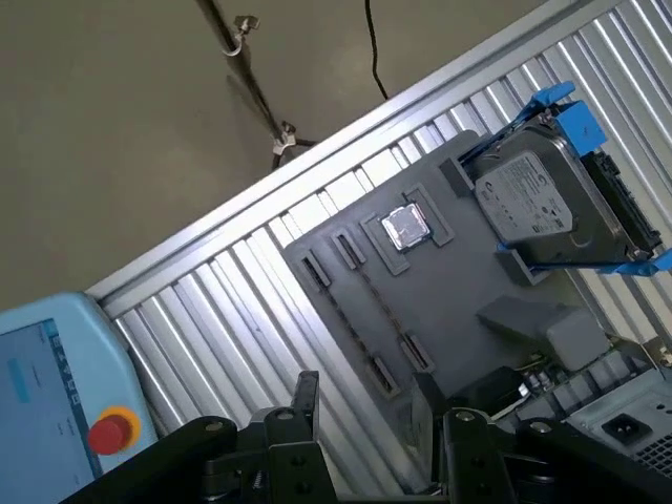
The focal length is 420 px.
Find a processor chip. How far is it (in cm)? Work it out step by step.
Position in the image: (406, 228)
Edges: (397, 208), (414, 244)
Span in pixels = √((414 − 397)² + (244 − 208)²) = 40 px
True span ≈ 3.5 cm
Distance from the camera = focal length × true span ÷ span in pixels = 420 × 3.5 ÷ 40 = 36.8 cm
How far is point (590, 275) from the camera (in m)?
0.38
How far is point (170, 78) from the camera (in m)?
1.12
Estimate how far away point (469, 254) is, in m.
0.37
